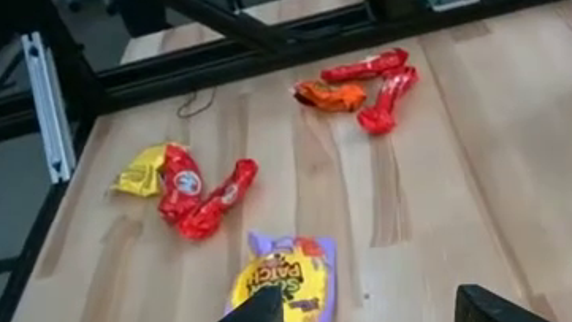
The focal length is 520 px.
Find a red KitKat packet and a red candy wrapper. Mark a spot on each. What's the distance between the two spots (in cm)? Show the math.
Red KitKat packet: pixel (202, 222), depth ≈ 40.8 cm
Red candy wrapper: pixel (392, 59), depth ≈ 50.1 cm
Difference in the image plane ≈ 22.5 cm
Depth difference = 50.1 - 40.8 = 9.3 cm
Straight-line distance = √(difference in the image plane² + depth difference²) = √(22.5² + 9.3²) = 24.3 cm
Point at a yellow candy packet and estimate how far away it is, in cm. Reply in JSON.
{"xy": [138, 181], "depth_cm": 46.5}
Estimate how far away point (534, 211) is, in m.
0.355
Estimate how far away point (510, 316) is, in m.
0.089
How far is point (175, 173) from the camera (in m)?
0.450
